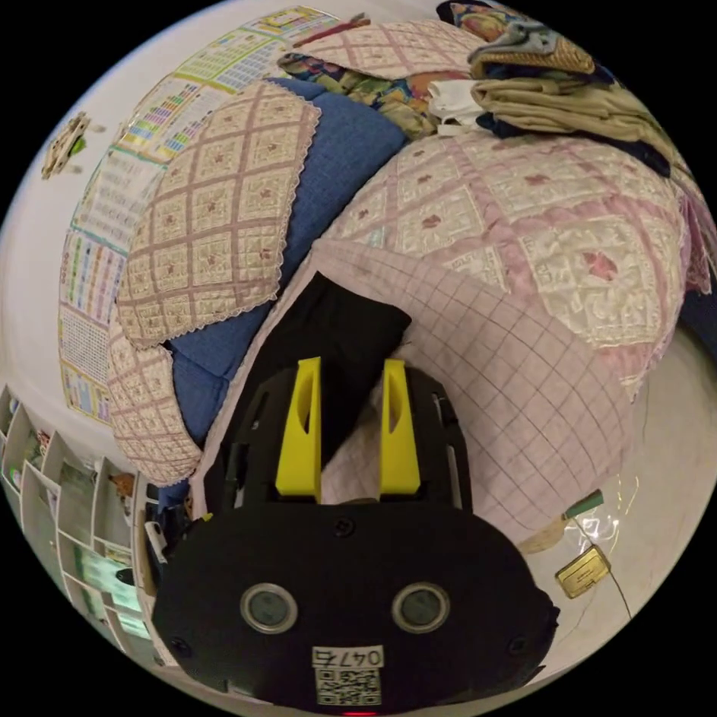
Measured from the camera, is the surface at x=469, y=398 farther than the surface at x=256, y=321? No
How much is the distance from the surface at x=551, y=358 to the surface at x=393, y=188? Roughly 68.5 centimetres
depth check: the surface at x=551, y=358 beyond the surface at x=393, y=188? No
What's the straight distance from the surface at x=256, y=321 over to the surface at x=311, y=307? Roughly 52.5 centimetres
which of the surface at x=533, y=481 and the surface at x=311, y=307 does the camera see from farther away The surface at x=311, y=307
